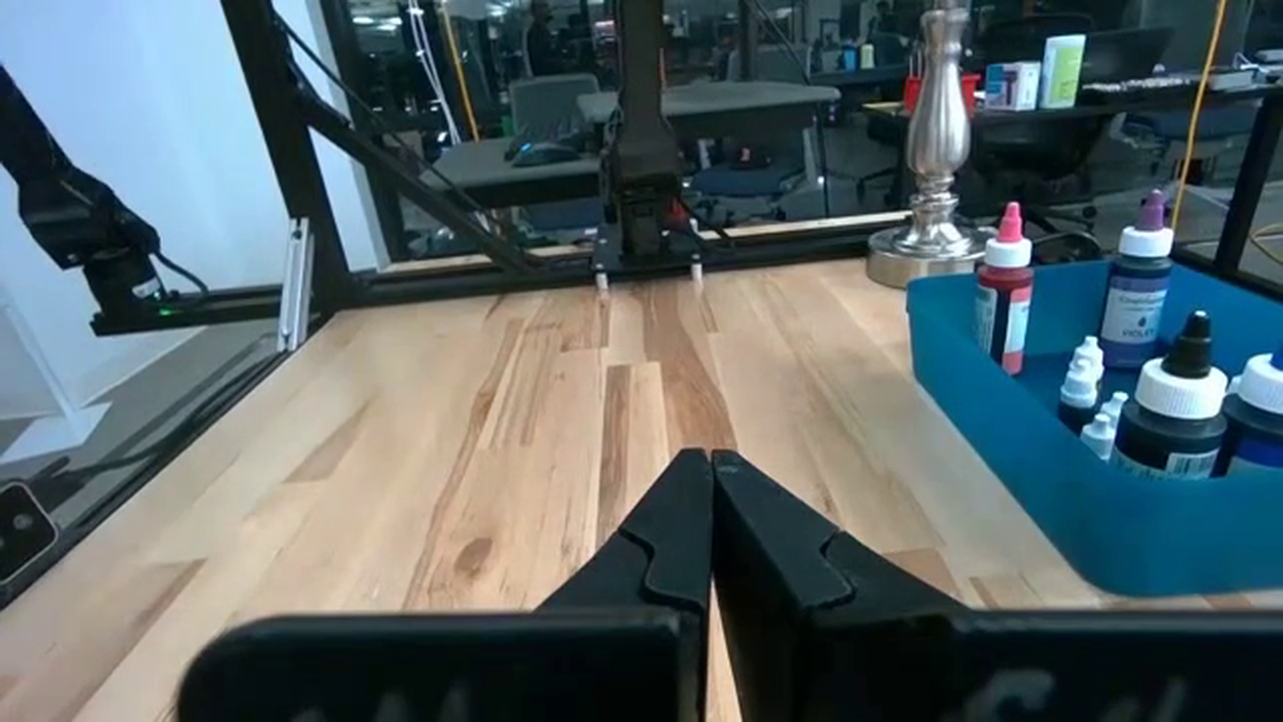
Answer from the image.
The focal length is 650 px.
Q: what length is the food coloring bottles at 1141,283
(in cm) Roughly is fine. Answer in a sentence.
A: The physical length of the food coloring bottles at 1141,283 comes to roughly 12 cm.
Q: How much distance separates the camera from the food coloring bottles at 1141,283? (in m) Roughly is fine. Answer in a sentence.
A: The estimated depth of the food coloring bottles at 1141,283 from the camera is 0.43 m.
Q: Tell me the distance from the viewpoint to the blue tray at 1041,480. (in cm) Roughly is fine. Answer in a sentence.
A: The distance between the lens and the blue tray at 1041,480 is 31 cm.
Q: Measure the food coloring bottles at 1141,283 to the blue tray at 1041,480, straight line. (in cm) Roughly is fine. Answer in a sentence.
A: A string stretched from the food coloring bottles at 1141,283 to the blue tray at 1041,480 would measure 21 cm.
